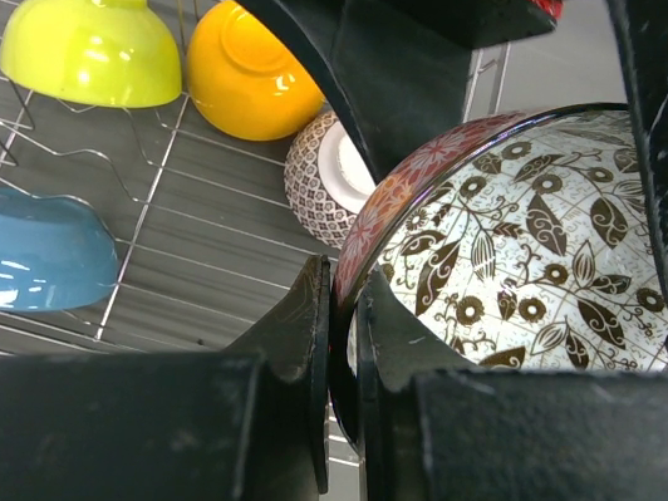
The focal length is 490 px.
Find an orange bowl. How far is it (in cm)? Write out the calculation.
Position in the image: (253, 91)
Opposite edges: (194, 31), (295, 132)
Size in the image = √((295 − 194)² + (132 − 31)²) = 143 px
Actual size ≈ 10.2 cm
Depth = focal length × actual size ÷ size in the image = 490 × 10.2 ÷ 143 = 35.0 cm
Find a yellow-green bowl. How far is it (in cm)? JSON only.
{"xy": [86, 42], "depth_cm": 28.8}
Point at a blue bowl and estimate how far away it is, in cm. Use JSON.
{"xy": [13, 251], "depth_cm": 26.5}
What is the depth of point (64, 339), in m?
0.355
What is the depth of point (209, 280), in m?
0.377
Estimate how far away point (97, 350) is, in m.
0.356
